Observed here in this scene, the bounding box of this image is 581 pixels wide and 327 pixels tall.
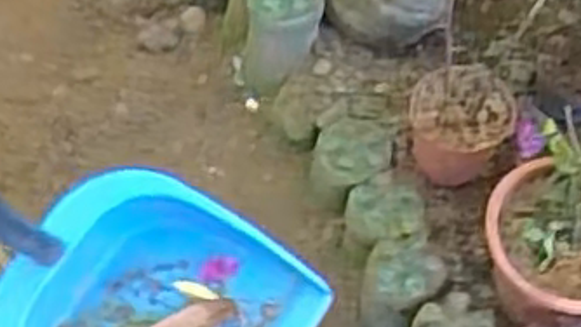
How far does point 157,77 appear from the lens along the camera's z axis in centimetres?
142.1

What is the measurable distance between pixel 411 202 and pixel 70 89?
489 mm

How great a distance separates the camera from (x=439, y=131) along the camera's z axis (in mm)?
1157

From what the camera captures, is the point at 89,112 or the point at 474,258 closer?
the point at 474,258

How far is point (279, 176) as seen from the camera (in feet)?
4.190

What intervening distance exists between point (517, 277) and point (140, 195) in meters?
0.391

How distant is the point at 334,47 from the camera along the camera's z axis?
130.8 centimetres

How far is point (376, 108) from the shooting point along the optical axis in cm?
128.9

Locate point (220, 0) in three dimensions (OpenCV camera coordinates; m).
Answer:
(-0.092, -0.215, 1.420)

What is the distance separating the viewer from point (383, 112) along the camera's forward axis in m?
1.278

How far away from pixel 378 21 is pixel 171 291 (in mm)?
407

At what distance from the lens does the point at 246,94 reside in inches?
53.43

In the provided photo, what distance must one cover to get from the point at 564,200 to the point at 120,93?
0.606 metres

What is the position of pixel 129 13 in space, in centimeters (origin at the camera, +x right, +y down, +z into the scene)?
(-21.6, -20.3, 146.4)

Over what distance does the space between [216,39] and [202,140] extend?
15.0cm

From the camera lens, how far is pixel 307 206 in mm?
1242

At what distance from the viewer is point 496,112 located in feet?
3.822

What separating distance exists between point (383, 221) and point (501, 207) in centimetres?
13.9

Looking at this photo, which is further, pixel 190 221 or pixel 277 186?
pixel 277 186

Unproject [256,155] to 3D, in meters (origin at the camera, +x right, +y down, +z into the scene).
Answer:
(-0.042, -0.009, 1.322)

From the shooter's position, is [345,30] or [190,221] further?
[345,30]
